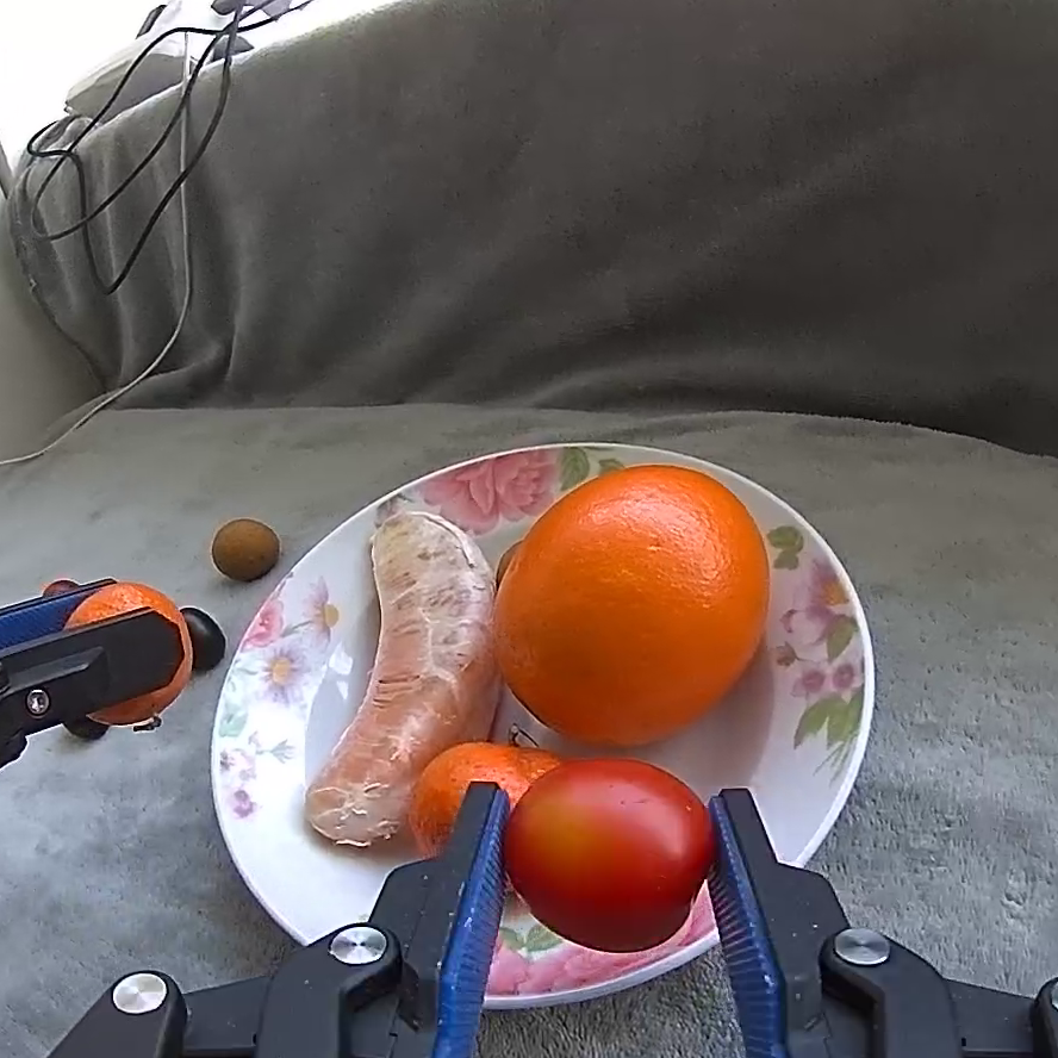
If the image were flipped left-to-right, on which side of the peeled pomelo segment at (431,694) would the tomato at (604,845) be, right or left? left
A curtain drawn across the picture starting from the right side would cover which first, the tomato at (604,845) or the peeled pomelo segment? the tomato
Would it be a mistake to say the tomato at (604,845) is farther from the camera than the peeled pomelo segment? yes
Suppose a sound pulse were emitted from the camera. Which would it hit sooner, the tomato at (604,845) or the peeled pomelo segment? the tomato
